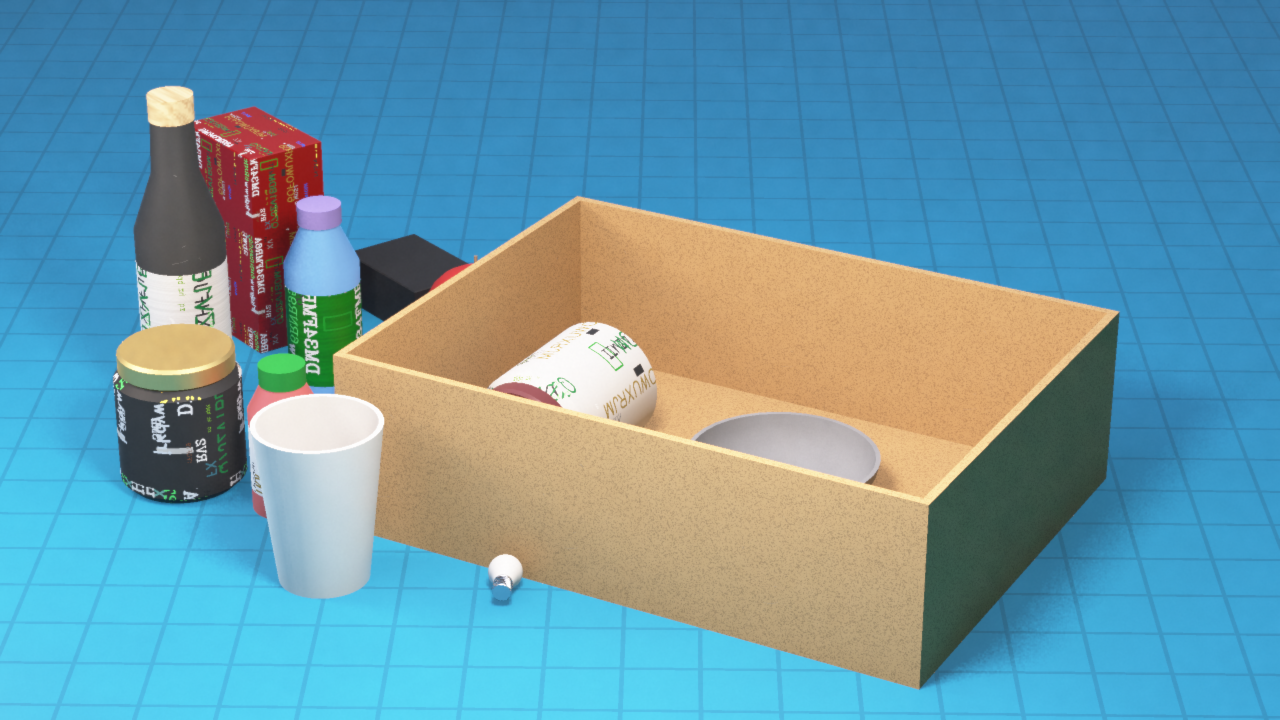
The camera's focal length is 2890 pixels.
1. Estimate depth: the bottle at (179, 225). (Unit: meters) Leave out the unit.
1.89
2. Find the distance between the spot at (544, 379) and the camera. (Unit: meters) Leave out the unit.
1.83
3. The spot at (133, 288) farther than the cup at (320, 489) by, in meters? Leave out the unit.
0.46
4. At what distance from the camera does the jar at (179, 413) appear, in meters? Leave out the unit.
1.83
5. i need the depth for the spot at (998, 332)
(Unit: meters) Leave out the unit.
1.89
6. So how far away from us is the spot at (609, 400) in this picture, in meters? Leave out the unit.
1.86
